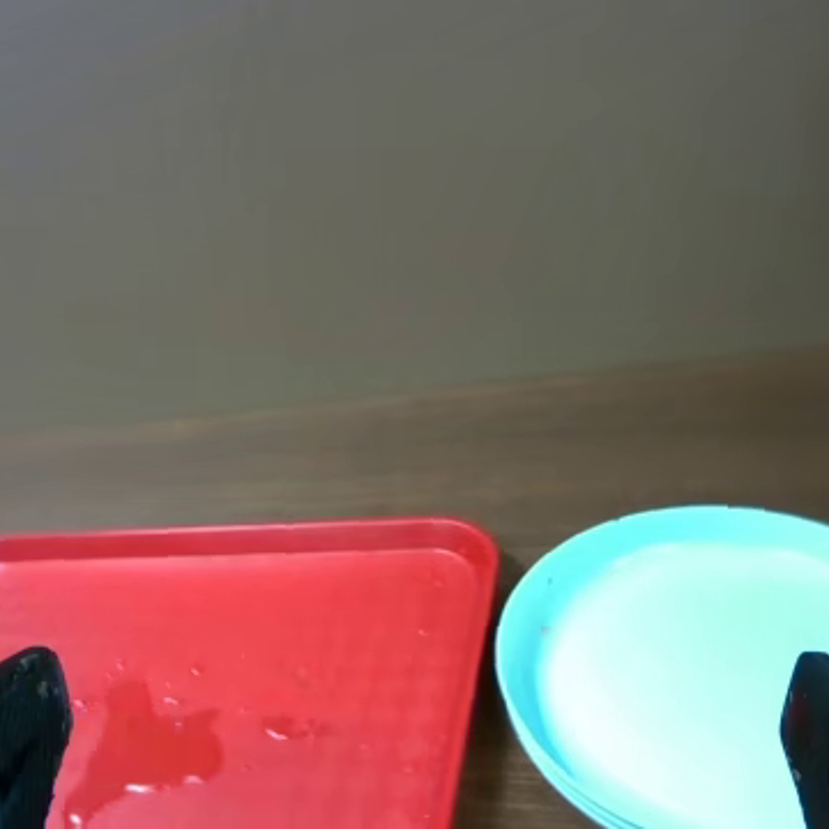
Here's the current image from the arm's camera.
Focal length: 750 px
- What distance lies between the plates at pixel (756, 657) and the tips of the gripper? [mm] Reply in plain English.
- Measured at the fingertips, my distance to the plates at pixel (756, 657) is 268 mm.
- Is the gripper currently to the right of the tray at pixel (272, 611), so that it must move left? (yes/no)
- yes
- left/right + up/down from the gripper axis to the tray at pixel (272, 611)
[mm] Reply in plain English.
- Aligning the claw with the tray at pixel (272, 611) in the gripper's own frame takes 87 mm to the left and 201 mm down.
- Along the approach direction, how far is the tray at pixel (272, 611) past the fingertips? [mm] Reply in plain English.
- Only counting the approach direction, the tray at pixel (272, 611) is forward of the fingertip plane by 258 mm.
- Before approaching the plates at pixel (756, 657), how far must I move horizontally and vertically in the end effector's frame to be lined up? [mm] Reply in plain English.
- The in-plane displacement from the gripper axis to the plates at pixel (756, 657) amounts to 138 mm to the right and 153 mm down.
